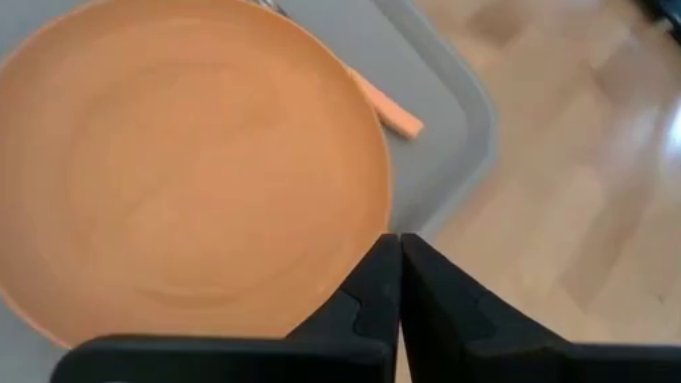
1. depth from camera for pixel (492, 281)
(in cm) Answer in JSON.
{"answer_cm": 37.0}
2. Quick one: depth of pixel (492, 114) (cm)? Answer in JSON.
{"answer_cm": 40.1}
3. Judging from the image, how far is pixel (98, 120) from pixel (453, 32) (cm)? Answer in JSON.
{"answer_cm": 33.5}
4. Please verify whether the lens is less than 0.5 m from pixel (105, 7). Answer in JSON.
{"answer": true}
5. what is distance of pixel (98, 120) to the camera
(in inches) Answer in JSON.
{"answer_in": 11.3}
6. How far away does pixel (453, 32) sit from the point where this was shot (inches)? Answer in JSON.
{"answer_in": 17.3}
